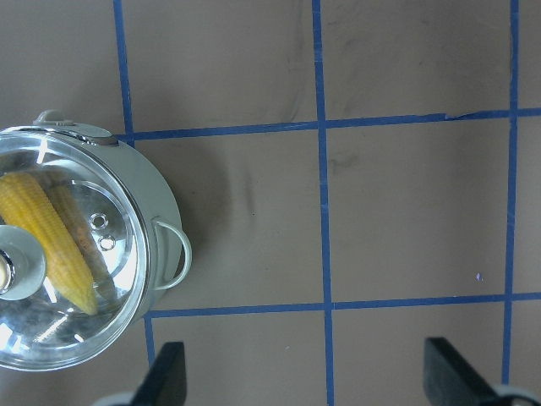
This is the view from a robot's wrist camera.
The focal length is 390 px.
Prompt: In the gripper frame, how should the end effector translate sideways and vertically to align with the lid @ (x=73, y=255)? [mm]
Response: It's 232 millimetres left and 25 millimetres down in the gripper's frame.

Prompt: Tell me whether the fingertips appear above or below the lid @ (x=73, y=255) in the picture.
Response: The fingertips appear below the lid @ (x=73, y=255) in the picture.

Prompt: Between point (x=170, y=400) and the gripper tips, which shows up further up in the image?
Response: The gripper tips are further up in the image.

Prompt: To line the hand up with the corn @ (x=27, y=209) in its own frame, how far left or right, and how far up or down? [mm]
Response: You'd move 275 millimetres left and 28 millimetres up.

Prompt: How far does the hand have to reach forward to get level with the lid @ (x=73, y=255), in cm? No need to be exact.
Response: The lid @ (x=73, y=255): 27 centimetres.

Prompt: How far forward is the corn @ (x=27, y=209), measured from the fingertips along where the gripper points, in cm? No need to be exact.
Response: Approx. 26 centimetres.

